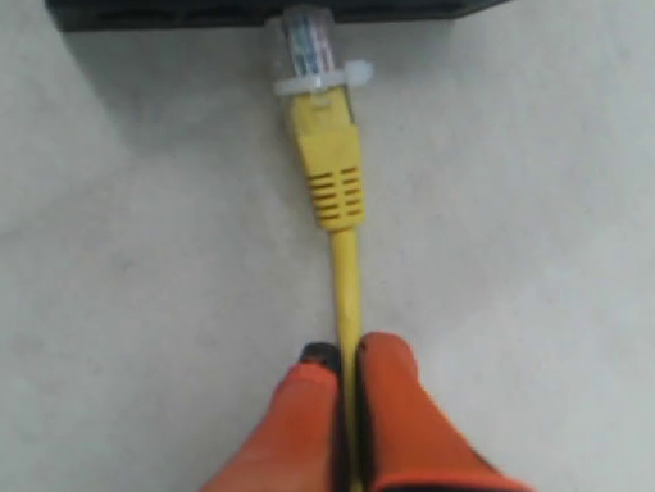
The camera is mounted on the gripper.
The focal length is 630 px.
[request] How far away does pixel x=69, y=109 sit from the point where this was shot? (in cm) Digits only.
[reply] 11.9
[request] How far away does pixel x=104, y=46 sit from the point where this was shot? (in cm) Digits only.
[reply] 12.0
[request] How far away does pixel x=385, y=387 sit from the point where this was shot? (in cm) Digits only.
[reply] 9.7
[request] How far away does pixel x=464, y=363 sit from the point where this was shot? (in cm) Digits only.
[reply] 15.6
[request] How far away does pixel x=618, y=379 sit from the point where this was shot? (in cm) Digits only.
[reply] 17.3
